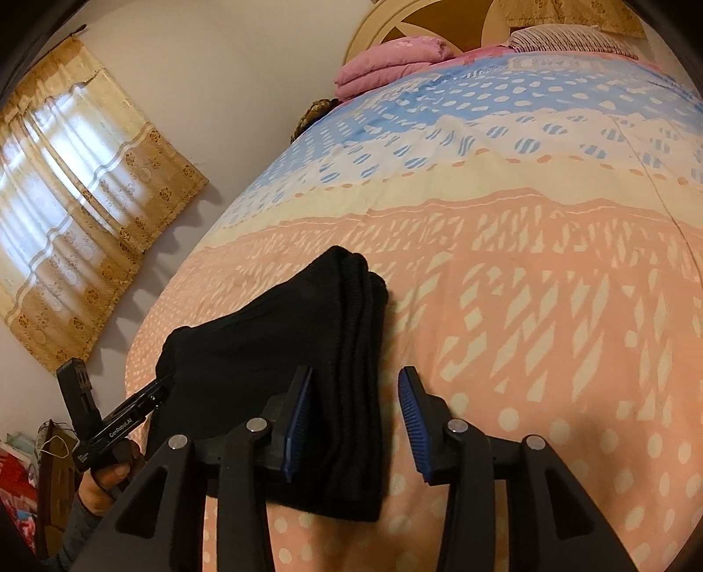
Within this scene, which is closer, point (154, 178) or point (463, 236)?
point (463, 236)

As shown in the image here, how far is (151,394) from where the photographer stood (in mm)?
219

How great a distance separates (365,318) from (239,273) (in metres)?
0.261

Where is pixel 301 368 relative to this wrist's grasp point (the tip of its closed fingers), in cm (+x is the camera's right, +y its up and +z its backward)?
(-2.4, 0.8, 1.4)

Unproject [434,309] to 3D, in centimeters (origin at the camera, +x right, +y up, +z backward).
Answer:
(4.4, -0.3, -14.2)

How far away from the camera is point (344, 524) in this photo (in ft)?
0.298

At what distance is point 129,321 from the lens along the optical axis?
1149 mm

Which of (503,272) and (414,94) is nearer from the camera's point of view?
(503,272)

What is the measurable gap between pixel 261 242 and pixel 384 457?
0.334m

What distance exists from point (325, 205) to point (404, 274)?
0.626 feet

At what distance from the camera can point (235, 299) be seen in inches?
11.96

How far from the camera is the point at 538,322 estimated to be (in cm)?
10.3

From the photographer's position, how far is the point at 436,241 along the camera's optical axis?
0.176 meters

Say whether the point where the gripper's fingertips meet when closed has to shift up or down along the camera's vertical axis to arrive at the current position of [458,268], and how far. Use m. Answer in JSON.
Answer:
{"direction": "up", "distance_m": 0.057}

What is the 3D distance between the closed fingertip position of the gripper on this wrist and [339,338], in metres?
0.022

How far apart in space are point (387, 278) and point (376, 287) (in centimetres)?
2.7

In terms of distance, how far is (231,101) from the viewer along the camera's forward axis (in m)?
1.375

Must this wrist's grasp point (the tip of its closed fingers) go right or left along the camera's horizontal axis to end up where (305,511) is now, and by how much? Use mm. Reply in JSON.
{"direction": "left", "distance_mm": 25}

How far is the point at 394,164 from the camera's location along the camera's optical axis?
301 millimetres

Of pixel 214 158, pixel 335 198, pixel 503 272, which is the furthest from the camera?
pixel 214 158

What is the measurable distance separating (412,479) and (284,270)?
238 mm

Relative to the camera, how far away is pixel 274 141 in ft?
5.614

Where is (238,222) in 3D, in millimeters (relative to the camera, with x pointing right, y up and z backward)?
(-251, 175, -535)

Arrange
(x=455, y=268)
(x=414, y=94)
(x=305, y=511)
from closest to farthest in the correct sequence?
(x=305, y=511)
(x=455, y=268)
(x=414, y=94)

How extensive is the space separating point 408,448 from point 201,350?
190 mm

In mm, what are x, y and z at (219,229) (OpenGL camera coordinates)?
(-346, 189, -616)
